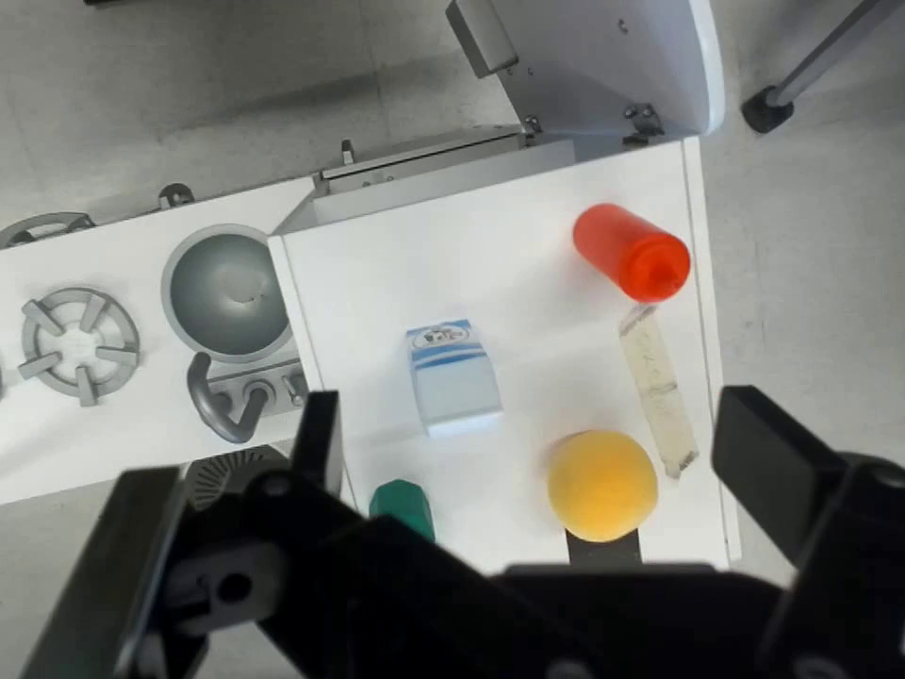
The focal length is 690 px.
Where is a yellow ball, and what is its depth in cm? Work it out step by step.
Position in the image: (601, 470)
Opposite edges: (576, 435), (625, 533)
Span in pixels = sqrt((625 - 576)^2 + (533 - 435)^2) = 110 px
True span: about 6.2 cm
Distance = focal length * true span / span in pixels = 690 * 6.2 / 110 = 38.9 cm
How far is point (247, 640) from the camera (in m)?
1.469
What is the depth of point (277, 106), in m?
1.183
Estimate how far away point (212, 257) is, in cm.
80.6
